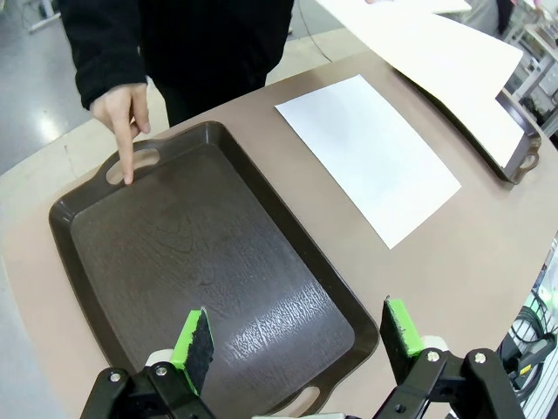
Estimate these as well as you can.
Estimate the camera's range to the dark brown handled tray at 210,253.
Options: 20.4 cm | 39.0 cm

39.0 cm

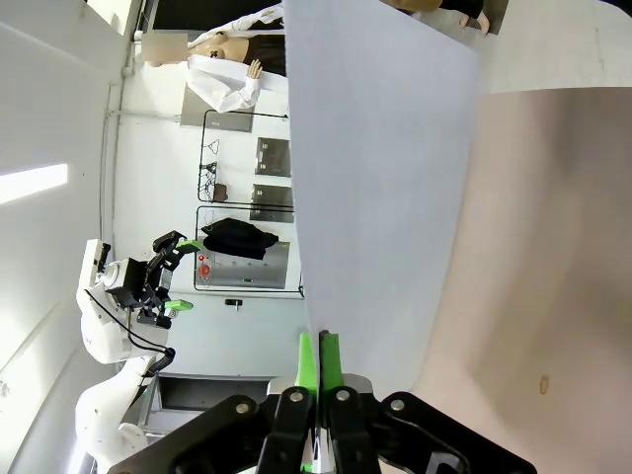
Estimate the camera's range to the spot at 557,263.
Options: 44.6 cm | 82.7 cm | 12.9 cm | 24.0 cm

24.0 cm

